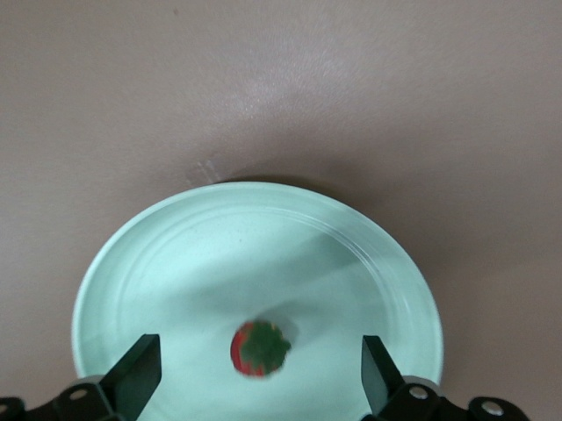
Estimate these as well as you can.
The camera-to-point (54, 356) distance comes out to 0.218 metres.
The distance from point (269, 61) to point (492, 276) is 0.169 metres.
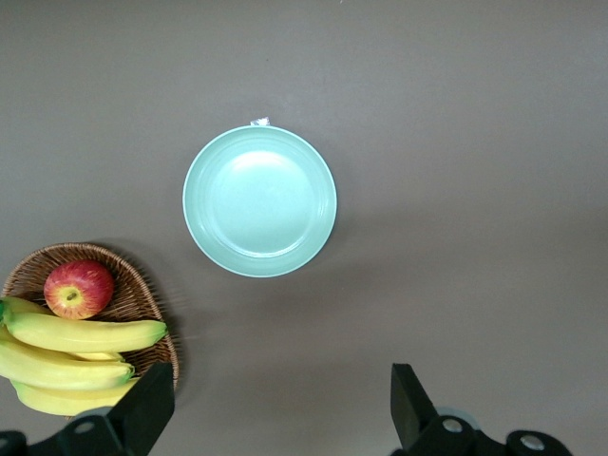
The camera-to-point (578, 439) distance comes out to 0.572 metres.
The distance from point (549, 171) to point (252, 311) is 0.452 metres.
